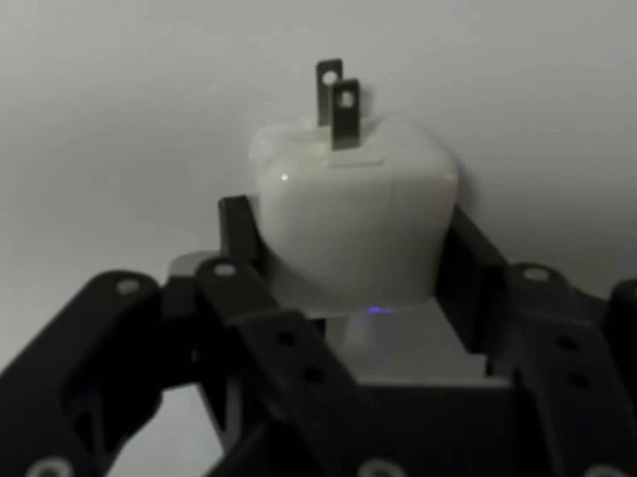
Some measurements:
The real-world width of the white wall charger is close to 4.5 cm.
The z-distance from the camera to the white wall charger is 13.9 cm.
